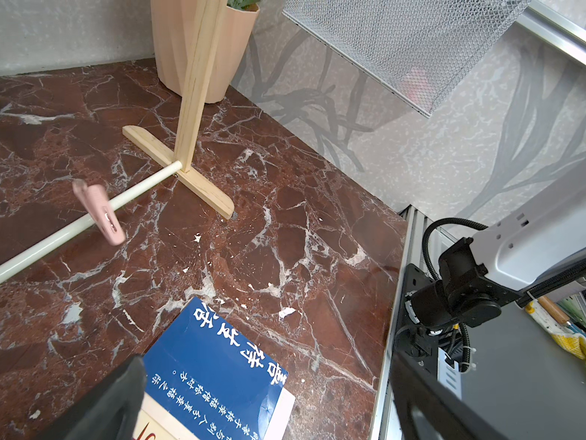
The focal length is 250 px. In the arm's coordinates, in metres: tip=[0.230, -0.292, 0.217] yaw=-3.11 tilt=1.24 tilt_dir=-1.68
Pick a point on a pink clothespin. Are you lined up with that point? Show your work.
Pink clothespin: pixel (91, 203)
Going straight down, the gripper lands at: (188, 426)
Gap right in the picture ≈ -0.145 m
Gap up in the picture ≈ 0.167 m
Picture right, in the arm's axes = (cos(yaw), sin(yaw)) = (cos(-3.11), sin(-3.11)) = (-1.000, -0.032)
Picture up, in the arm's axes = (-sin(yaw), cos(yaw)) = (0.032, -1.000)
Move = gap right × picture right + gap up × picture up = -0.145 × (-1.000, -0.032) + 0.167 × (0.032, -1.000) = (0.150, -0.162) m
New position = tip + move = (0.230, -0.292) + (0.150, -0.162) = (0.380, -0.454) m
Distance to move = √(0.150² + (-0.162)²) = 0.221 m
Lined up (within 0.02 m)? 0.221 ≥ 0.02, so no
